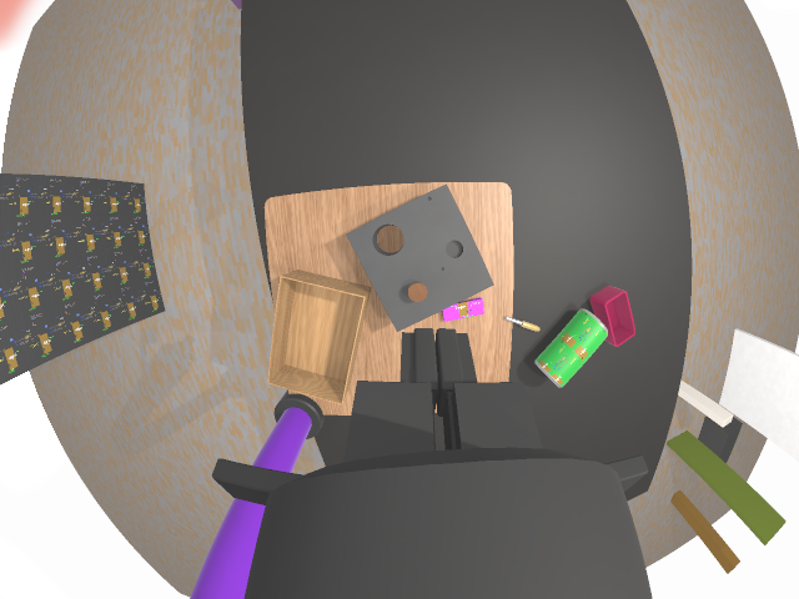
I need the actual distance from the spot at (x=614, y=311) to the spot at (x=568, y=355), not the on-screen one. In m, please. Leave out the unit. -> 0.149
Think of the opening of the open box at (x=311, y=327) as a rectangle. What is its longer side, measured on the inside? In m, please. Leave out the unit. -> 0.163
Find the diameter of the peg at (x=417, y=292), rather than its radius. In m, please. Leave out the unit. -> 0.024
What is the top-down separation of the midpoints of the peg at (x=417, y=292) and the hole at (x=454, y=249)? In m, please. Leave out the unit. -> 0.073
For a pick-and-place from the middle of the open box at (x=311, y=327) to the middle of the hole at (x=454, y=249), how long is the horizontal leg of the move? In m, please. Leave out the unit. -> 0.231
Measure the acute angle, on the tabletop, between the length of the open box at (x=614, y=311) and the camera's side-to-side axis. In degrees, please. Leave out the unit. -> 62
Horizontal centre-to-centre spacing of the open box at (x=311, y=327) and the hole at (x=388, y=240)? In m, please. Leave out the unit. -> 0.175
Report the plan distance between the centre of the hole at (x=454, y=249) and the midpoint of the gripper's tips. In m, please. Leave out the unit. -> 0.057
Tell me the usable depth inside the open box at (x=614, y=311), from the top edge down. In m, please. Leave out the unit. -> 0.044
